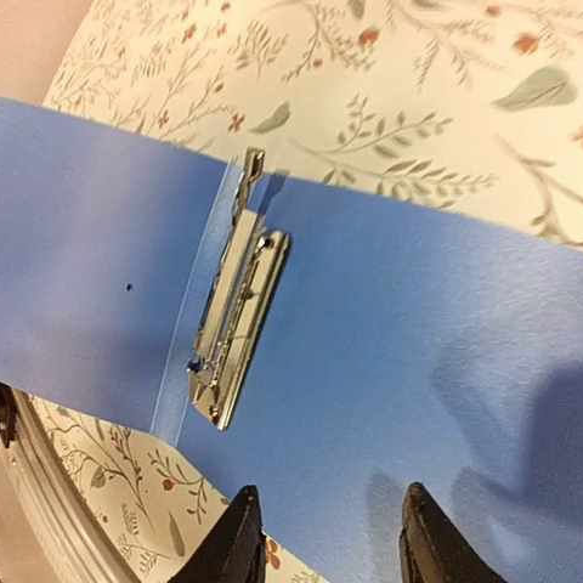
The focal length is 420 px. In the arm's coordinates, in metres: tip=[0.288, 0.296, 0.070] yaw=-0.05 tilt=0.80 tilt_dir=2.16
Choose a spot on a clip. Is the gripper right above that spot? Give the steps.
Clip: at (255, 249)
Where the gripper would land: (414, 455)
Gap right in the image ≈ -0.066 m
Gap up in the image ≈ 0.087 m
Image right, in the arm's axes = (cos(yaw), sin(yaw)) = (cos(-0.05), sin(-0.05)) = (0.999, -0.050)
Image up, in the arm's axes = (-sin(yaw), cos(yaw)) = (0.050, 0.999)
Move = gap right · image right + gap up · image up = -0.066 · (0.999, -0.050) + 0.087 · (0.050, 0.999) = (-0.062, 0.090) m
New position = tip + move = (0.288, 0.296) + (-0.062, 0.090) = (0.226, 0.386) m
Distance to move = √((-0.062)² + 0.090²) = 0.109 m
Lined up (within 0.02 m)? 0.109 ≥ 0.02, so no
